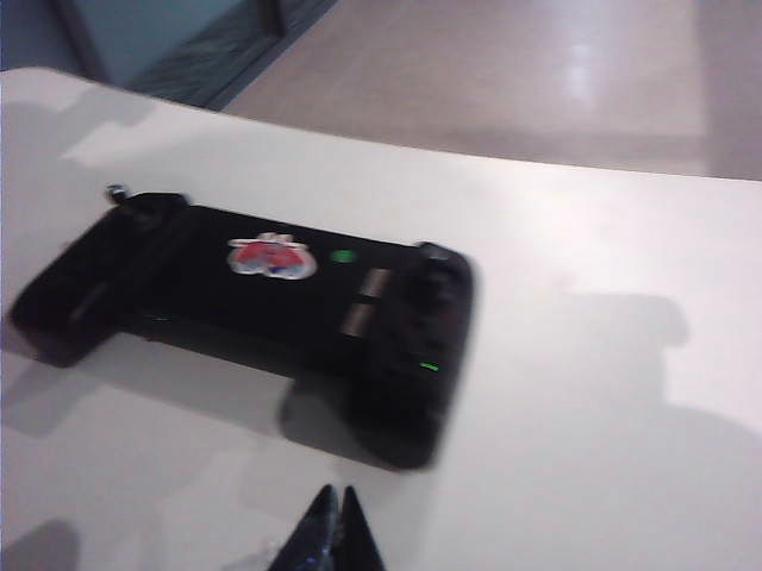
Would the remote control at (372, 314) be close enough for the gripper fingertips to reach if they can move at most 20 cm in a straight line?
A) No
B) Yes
B) Yes
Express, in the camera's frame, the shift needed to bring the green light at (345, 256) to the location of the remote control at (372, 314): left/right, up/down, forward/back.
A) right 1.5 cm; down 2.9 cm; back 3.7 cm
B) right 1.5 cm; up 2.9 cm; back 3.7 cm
A) right 1.5 cm; down 2.9 cm; back 3.7 cm
